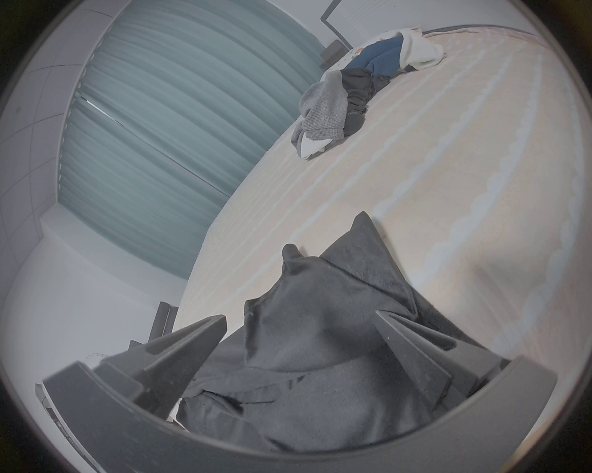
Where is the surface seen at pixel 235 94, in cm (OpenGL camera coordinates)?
(-53.4, 125.8, -107.1)

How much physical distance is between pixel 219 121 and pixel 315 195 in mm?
1533

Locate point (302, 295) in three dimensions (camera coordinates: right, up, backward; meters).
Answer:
(0.007, -0.061, -0.159)

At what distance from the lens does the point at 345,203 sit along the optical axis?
0.205m

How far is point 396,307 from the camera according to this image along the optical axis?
0.091 meters

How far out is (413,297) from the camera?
0.092 m

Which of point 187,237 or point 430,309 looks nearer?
point 430,309

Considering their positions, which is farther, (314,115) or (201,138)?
(201,138)

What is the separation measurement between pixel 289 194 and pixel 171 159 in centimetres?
169.7

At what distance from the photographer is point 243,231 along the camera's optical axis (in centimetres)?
49.0

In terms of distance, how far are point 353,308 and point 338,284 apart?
2.7 cm

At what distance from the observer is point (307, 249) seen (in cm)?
21.7

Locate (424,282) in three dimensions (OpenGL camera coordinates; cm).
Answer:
(9.6, -3.4, -9.7)

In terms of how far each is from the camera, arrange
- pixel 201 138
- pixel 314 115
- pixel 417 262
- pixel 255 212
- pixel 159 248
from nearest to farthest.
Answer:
pixel 417 262
pixel 314 115
pixel 255 212
pixel 201 138
pixel 159 248

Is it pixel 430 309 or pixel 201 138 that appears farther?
pixel 201 138

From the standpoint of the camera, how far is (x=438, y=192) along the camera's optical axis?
11.5 cm

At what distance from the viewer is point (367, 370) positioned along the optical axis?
8.5 cm

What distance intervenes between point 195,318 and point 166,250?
211.4 cm

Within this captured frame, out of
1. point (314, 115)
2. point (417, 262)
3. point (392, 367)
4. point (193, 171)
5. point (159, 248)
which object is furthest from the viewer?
point (159, 248)

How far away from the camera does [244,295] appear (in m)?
0.286

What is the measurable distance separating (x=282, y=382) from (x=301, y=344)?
1.92 inches

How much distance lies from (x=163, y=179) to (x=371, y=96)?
198.2 centimetres

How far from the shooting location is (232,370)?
178 mm
